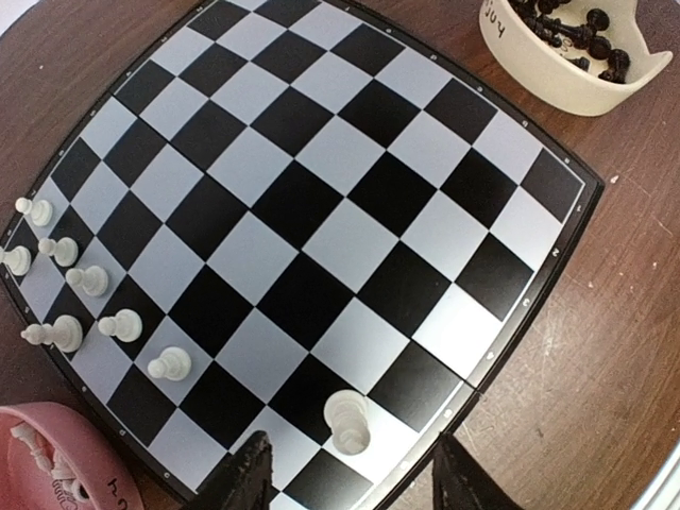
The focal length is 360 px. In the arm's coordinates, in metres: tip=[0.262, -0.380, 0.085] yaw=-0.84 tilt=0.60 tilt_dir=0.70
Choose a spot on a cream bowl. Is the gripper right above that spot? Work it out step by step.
Cream bowl: at (553, 80)
Where the gripper would land: (351, 415)
Error right in the picture ~ 0.121 m
Error up in the picture ~ 0.177 m
Picture right, in the arm's axes = (cos(yaw), sin(yaw)) = (cos(-0.84), sin(-0.84)) = (0.667, -0.745)
Picture up, in the arm's axes = (-sin(yaw), cos(yaw)) = (0.745, 0.667)
Move = error right * picture right + error up * picture up = 0.121 * (0.667, -0.745) + 0.177 * (0.745, 0.667) = (0.213, 0.028) m
New position = tip + move = (0.262, -0.380) + (0.213, 0.028) = (0.475, -0.352) m
Length of the move = sqrt(0.213**2 + 0.028**2) = 0.215 m
Lined up (within 0.02 m)? 0.215 >= 0.02, so no
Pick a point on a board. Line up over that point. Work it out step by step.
Board: at (309, 203)
Where the gripper would land: (351, 415)
Error right in the picture ~ -0.019 m
Error up in the picture ~ 0.092 m
Picture right, in the arm's axes = (cos(yaw), sin(yaw)) = (cos(-0.84), sin(-0.84)) = (0.667, -0.745)
Picture up, in the arm's axes = (-sin(yaw), cos(yaw)) = (0.745, 0.667)
Move = error right * picture right + error up * picture up = -0.019 * (0.667, -0.745) + 0.092 * (0.745, 0.667) = (0.056, 0.076) m
New position = tip + move = (0.262, -0.380) + (0.056, 0.076) = (0.318, -0.304) m
Length of the move = sqrt(0.056**2 + 0.076**2) = 0.094 m
Lined up before the move (within 0.02 m)? 0.094 >= 0.02, so no
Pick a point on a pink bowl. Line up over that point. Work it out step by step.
Pink bowl: at (101, 483)
Where the gripper would land: (351, 415)
Error right in the picture ~ -0.126 m
Error up in the picture ~ -0.051 m
Picture right, in the arm's axes = (cos(yaw), sin(yaw)) = (cos(-0.84), sin(-0.84)) = (0.667, -0.745)
Picture up, in the arm's axes = (-sin(yaw), cos(yaw)) = (0.745, 0.667)
Move = error right * picture right + error up * picture up = -0.126 * (0.667, -0.745) + (-0.051) * (0.745, 0.667) = (-0.122, 0.060) m
New position = tip + move = (0.262, -0.380) + (-0.122, 0.060) = (0.140, -0.320) m
Length of the move = sqrt((-0.122)**2 + 0.060**2) = 0.136 m
Lined up before the move (within 0.02 m)? 0.136 >= 0.02, so no
